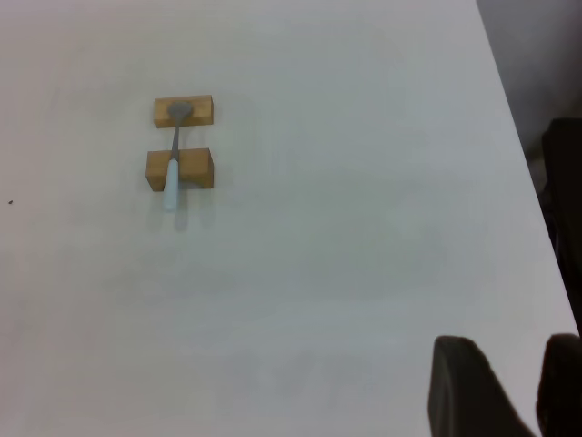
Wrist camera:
Which of the spot at (254, 38) and the spot at (273, 192) is the camera farther from?
(A) the spot at (254, 38) (B) the spot at (273, 192)
A

Need depth of the spot at (569, 254) from the camera.
(A) 93 centimeters (B) 52 centimeters
A

depth of the spot at (255, 83) relative to the spot at (430, 240), how much more
(A) 10 centimeters (B) 46 centimeters (C) 98 centimeters (D) 22 centimeters
A

For the spot at (316, 20) and the spot at (207, 360), which is farther from the camera?
(A) the spot at (207, 360) (B) the spot at (316, 20)
B

